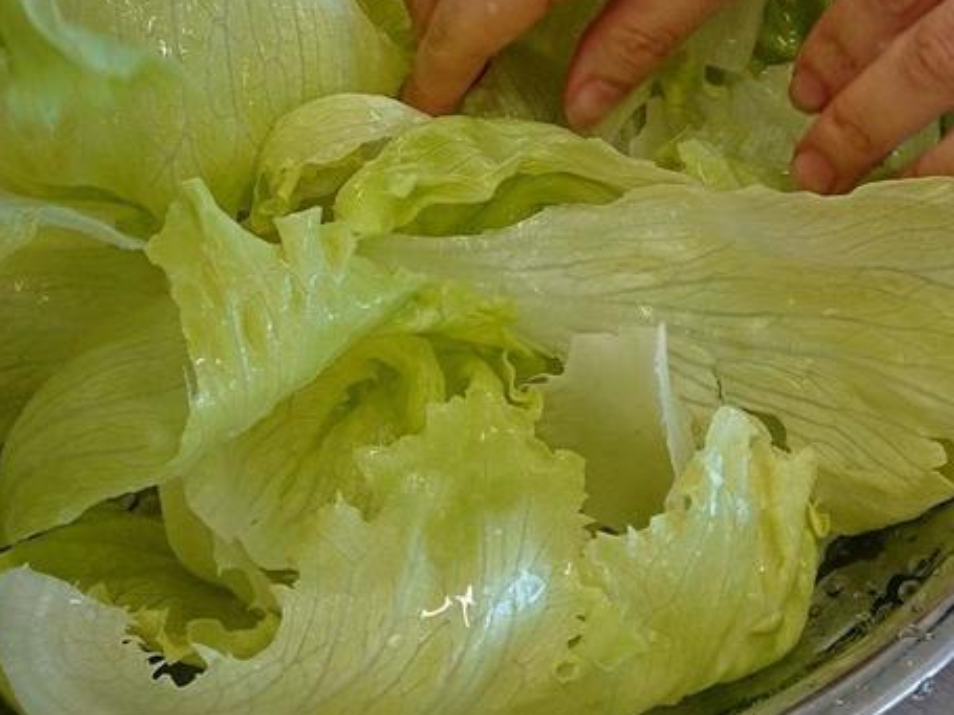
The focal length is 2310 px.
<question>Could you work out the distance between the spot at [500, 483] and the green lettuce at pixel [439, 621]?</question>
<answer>3.7 cm</answer>
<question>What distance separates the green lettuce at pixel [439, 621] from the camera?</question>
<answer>53.5 cm</answer>
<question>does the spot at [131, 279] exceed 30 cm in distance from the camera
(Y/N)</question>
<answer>Y</answer>
